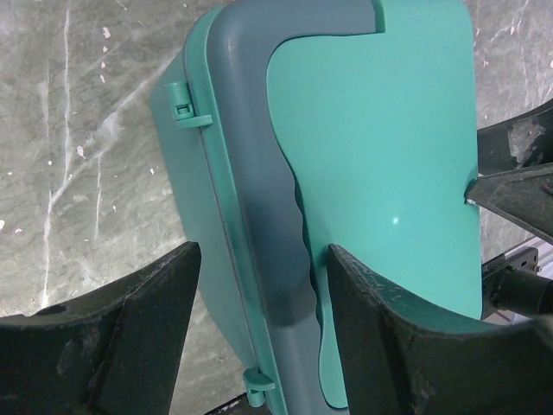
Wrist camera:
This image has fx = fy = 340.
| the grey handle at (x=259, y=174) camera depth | 5.0 in |
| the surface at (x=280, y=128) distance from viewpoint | 5.1 in |
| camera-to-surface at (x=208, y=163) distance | 5.3 in |
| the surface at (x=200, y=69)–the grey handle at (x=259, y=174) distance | 1.7 in |
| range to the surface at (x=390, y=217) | 6.5 in |
